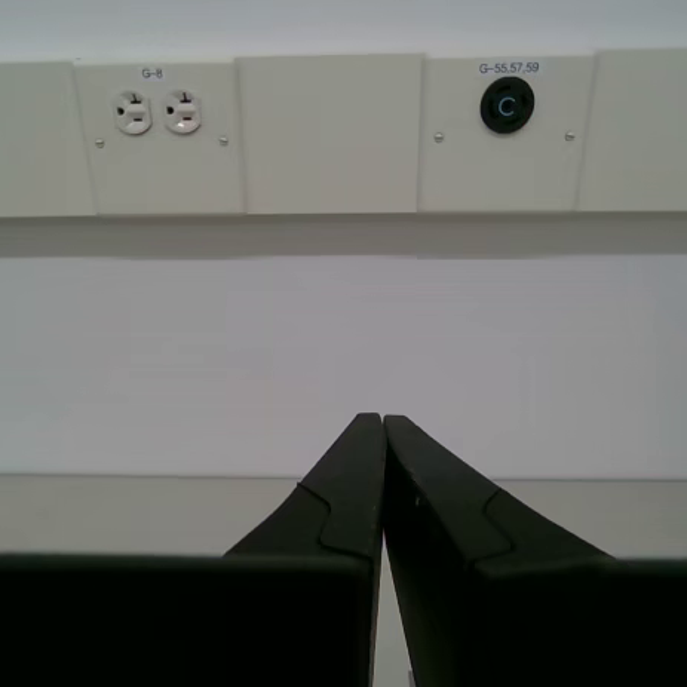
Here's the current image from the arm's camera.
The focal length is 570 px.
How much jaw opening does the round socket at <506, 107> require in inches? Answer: About 1.6 in.
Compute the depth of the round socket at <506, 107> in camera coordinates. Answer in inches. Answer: About 17.9 in.
